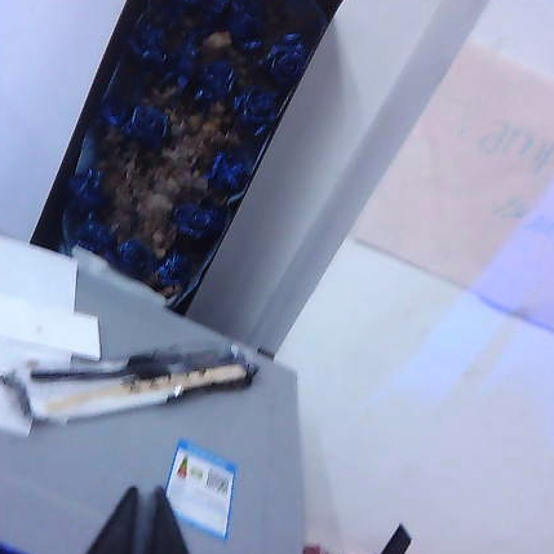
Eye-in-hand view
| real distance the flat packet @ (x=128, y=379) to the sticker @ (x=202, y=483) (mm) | 92 |
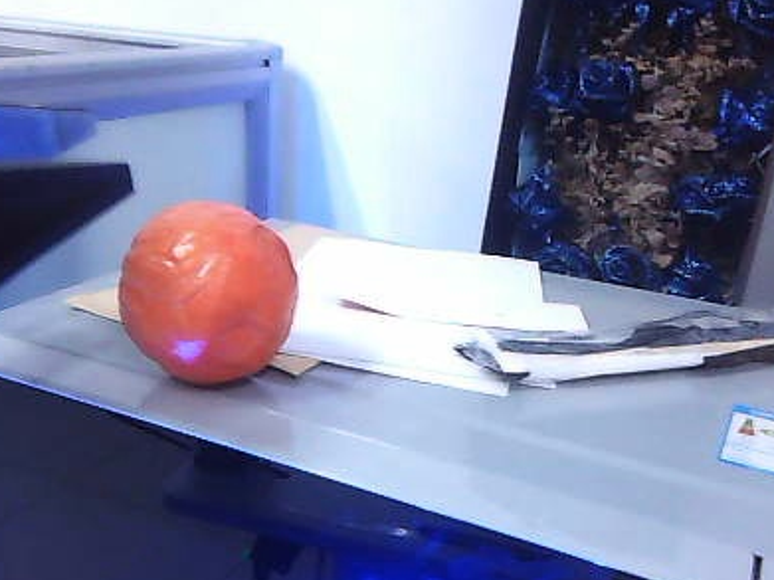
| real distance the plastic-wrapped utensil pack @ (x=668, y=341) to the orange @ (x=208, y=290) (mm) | 238 |
